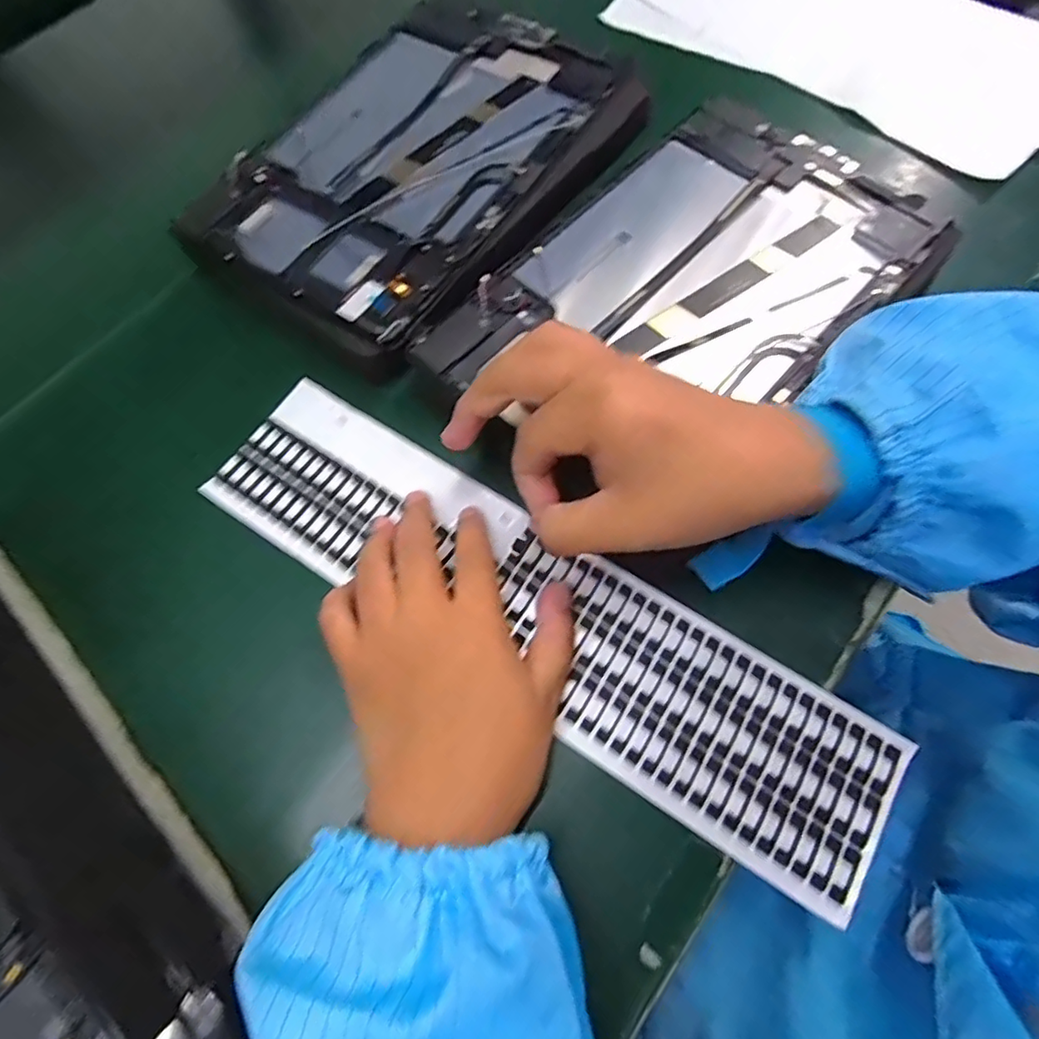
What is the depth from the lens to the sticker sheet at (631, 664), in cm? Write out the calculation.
Opposite edges: (252, 429), (875, 845)
Physical size across the view ≈ 32.2 cm
Apparent size = √((875 − 252)² + (845 − 429)²) = 749 px
Focal length ≈ 600 px
Distance = focal length × physical size ÷ apparent size = 600 × 32.2 ÷ 749 = 25.8 cm
